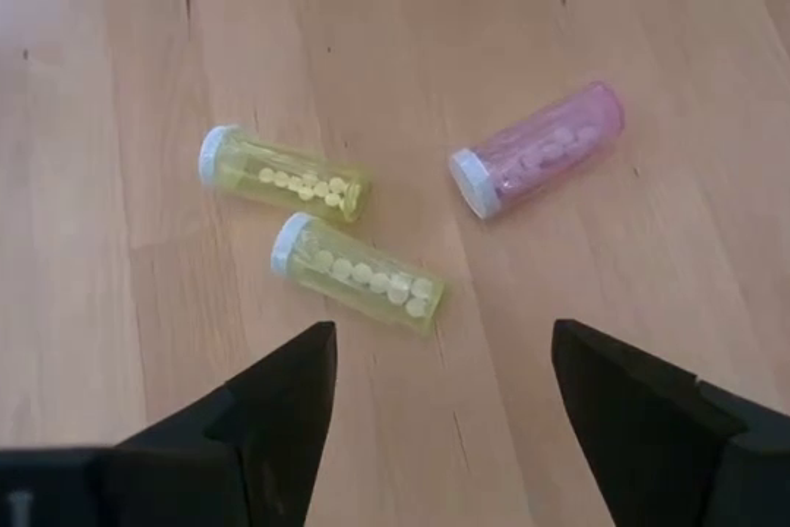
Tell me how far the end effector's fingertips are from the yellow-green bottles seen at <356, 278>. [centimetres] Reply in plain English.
Straight-line range from the fingertips to the yellow-green bottles seen at <356, 278>: 7.1 centimetres.

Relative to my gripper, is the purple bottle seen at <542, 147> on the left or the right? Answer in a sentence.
Relative to my fingers, the purple bottle seen at <542, 147> is on my right.

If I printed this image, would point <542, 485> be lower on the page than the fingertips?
Yes.

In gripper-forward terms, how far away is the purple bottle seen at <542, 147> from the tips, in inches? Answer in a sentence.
Ignoring sideways offset, the purple bottle seen at <542, 147> is ahead of the fingertips along the tool axis by 2.9 inches.

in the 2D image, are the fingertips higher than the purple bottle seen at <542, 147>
No.

